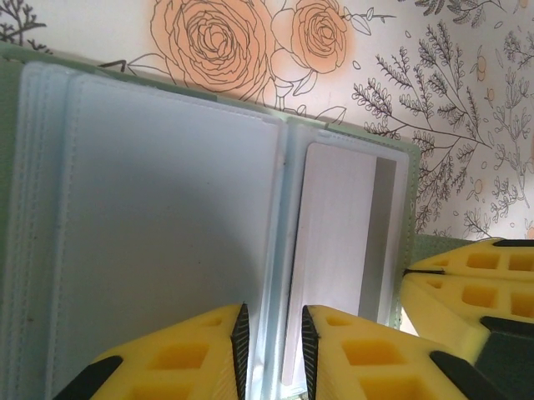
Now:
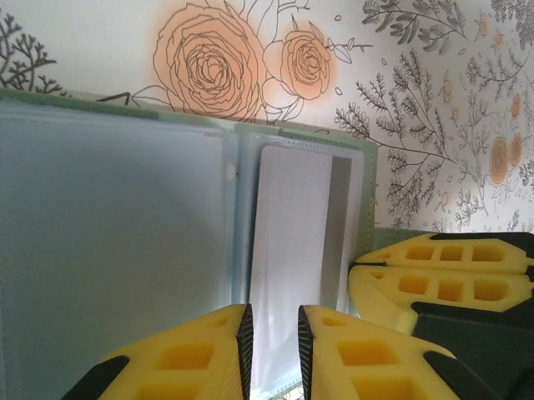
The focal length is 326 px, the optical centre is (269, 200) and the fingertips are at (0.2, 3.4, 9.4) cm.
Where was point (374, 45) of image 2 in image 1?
[396, 16]
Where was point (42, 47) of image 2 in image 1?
[30, 10]
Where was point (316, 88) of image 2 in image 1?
[331, 61]
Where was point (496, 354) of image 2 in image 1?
out of view
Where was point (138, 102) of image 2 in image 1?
[135, 71]
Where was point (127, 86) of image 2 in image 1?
[122, 53]
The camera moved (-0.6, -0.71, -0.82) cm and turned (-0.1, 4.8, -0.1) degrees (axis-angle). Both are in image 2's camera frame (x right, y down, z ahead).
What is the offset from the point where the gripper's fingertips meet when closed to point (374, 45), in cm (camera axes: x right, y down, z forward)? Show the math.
In image 1: (396, 16)
Lens distortion: small
With the camera's turn undone = (396, 16) rotated by (0.1, -4.8, 0.1) degrees = (366, 21)
Disparity in y = 21 − 45 = -24 px
Pixels from centre = 21 − 200 = -179 px
Depth = (focal length × move down − pixels from centre × move ahead) ÷ disparity = (326 × (-0.71) − (-179) × (-0.82)) ÷ (-24) = (-231.46 − 146.78) ÷ (-24) = -378.24 ÷ (-24) = 15.8 cm
Right of the camera = (x − centre x) × depth ÷ focal length = (374 − 269) × 15.8 ÷ 326 = 5.1 cm
Down from the camera = (y − centre y) × depth ÷ focal length = (45 − 200) × 15.8 ÷ 326 = -7.5 cm
Offset = (right, down, depth) − fingertips = (5.1, -7.5, 15.8) − (0.2, 3.4, 9.4) = (4.9, -10.9, 6.4) cm
Is that point where the fingertips would close? no
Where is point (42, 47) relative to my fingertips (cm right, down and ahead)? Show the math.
In image 1: (30, 10)
Lens distortion: small
With the camera's turn undone = (30, 10) rotated by (0.1, -4.8, 0.1) degrees = (-15, -4)
Disparity in x = -15 − 42 = -57 px
Pixels from centre = -15 − 269 = -284 px
Depth = (focal length × move right − pixels from centre × move ahead) ÷ disparity = (326 × (-0.6) − (-284) × (-0.82)) ÷ (-57) = (-195.6 − 232.88) ÷ (-57) = -428.48 ÷ (-57) = 7.5 cm
Right of the camera = (x − centre x) × depth ÷ focal length = (42 − 269) × 7.5 ÷ 326 = -5.2 cm
Down from the camera = (y − centre y) × depth ÷ focal length = (47 − 200) × 7.5 ÷ 326 = -3.5 cm
Offset = (right, down, depth) − fingertips = (-5.2, -3.5, 7.5) − (0.2, 3.4, 9.4) = (-5.4, -6.9, -1.9) cm
Is that point where the fingertips would close? no
